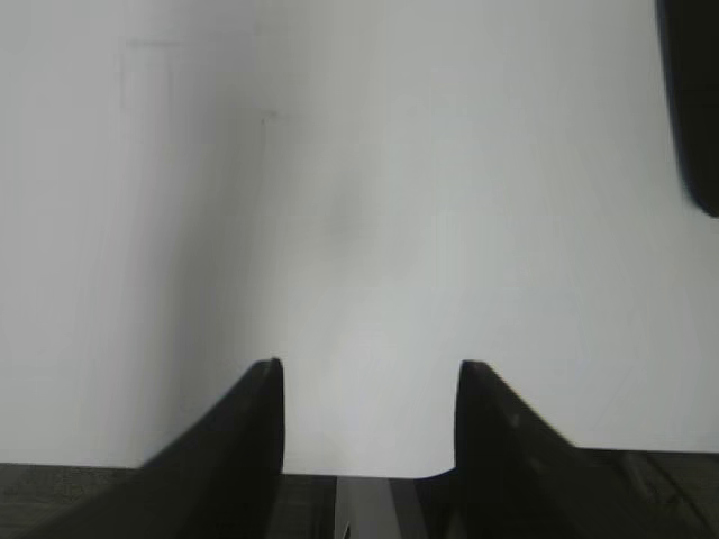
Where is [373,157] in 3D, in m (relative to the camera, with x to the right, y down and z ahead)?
(0.006, -0.055, 0.313)

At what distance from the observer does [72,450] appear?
1.103ft

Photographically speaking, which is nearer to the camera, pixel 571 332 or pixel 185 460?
pixel 185 460

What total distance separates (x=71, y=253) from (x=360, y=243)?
0.548ft

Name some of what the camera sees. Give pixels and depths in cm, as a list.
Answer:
- bag (695,101): 29.9 cm

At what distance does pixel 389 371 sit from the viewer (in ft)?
1.071

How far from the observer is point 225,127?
31.1cm

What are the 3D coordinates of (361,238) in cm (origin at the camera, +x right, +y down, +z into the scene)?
(-0.1, -0.9, 31.8)

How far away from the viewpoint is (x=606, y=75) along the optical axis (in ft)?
1.000

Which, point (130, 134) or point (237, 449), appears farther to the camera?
point (130, 134)

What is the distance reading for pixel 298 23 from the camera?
0.997 ft

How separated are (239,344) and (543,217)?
0.626 ft

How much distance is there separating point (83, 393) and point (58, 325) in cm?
4.4

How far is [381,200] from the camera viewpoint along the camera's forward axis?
0.315 m

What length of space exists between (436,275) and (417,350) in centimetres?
4.6

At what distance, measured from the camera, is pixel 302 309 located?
0.324 m

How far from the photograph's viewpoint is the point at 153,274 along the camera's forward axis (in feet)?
1.057

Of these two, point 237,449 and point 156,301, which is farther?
point 156,301
